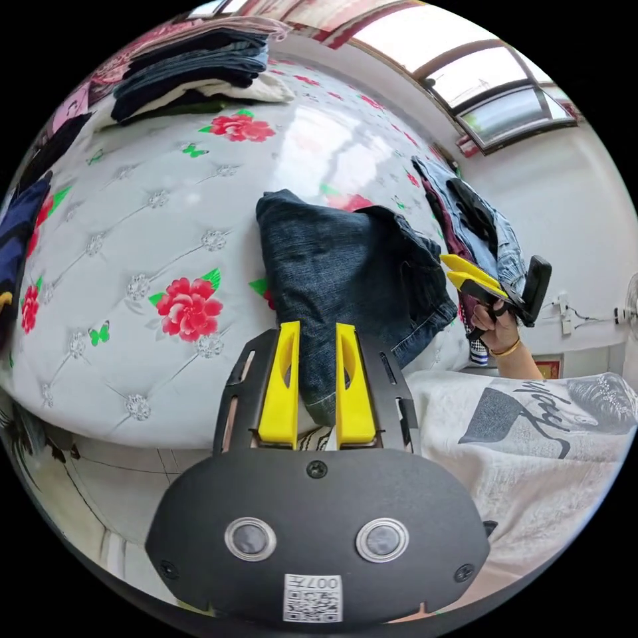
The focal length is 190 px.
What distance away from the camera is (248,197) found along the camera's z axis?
0.250 metres

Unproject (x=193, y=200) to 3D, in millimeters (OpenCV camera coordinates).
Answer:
(-194, -185, 205)

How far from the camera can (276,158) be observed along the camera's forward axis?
282 millimetres

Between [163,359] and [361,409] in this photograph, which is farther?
[163,359]

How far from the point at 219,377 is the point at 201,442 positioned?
0.093 m

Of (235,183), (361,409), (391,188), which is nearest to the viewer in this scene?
(361,409)

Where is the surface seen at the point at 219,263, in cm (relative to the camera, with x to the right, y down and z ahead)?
(-13.8, -8.1, 22.1)

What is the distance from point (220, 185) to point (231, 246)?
4.82 inches

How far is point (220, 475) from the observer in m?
0.041

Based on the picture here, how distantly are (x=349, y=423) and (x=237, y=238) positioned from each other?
26.8 centimetres

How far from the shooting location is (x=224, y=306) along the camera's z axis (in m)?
0.219

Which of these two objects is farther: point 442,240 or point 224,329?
point 442,240

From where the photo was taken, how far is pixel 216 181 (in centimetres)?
22.3

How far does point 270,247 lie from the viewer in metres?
0.213

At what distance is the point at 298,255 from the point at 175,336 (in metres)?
0.178

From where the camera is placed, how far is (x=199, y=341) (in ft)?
0.643

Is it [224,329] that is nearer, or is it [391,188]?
[224,329]

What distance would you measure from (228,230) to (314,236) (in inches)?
5.01

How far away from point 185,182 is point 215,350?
0.272 metres

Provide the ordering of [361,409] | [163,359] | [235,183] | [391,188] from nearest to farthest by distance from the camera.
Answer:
[361,409] < [163,359] < [235,183] < [391,188]

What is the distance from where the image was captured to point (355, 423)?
6.7cm

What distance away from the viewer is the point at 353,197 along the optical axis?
0.368 metres

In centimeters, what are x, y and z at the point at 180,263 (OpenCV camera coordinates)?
(-18.5, -7.8, 19.4)
